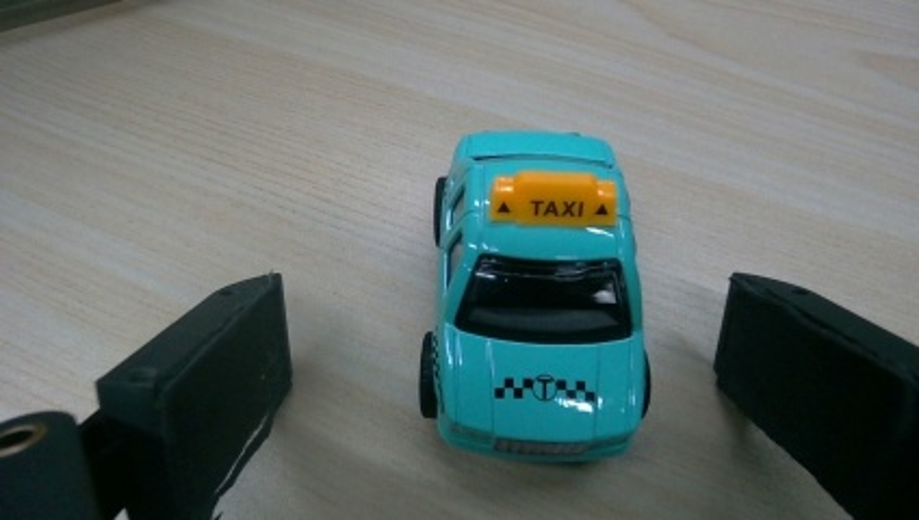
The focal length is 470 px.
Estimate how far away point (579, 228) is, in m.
0.07
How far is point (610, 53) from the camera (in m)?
0.14
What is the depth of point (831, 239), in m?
0.11
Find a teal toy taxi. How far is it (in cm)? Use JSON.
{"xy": [534, 378], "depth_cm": 7.5}
